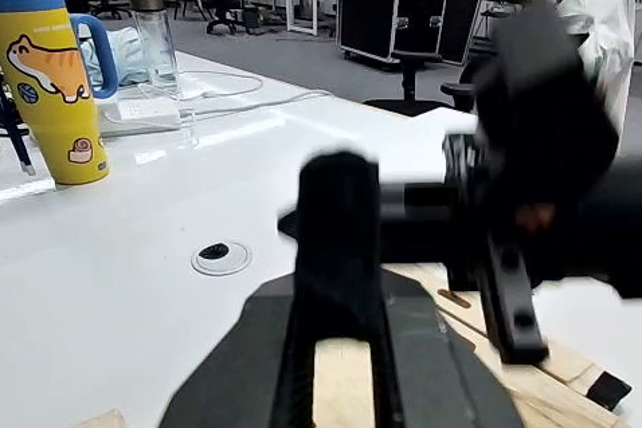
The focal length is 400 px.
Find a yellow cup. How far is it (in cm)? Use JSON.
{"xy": [30, 28], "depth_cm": 42.3}
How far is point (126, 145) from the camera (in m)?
0.636
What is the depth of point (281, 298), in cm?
8.1
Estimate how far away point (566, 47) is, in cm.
14.5
